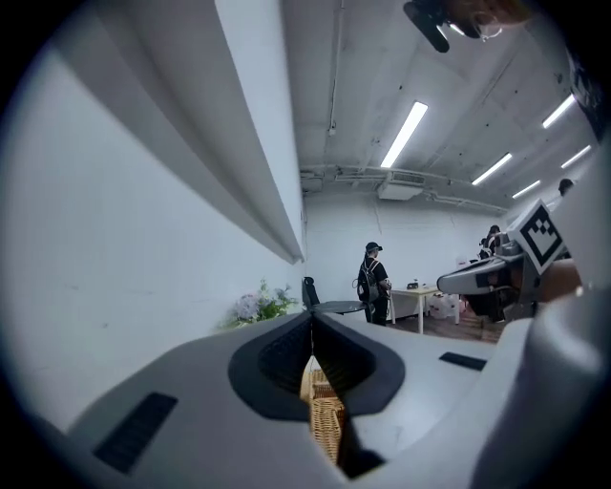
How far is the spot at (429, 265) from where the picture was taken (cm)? 289.3
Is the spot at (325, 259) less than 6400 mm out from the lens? yes
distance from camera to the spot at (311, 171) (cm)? 261.1
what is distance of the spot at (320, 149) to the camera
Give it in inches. 83.9
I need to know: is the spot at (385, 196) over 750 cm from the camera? no
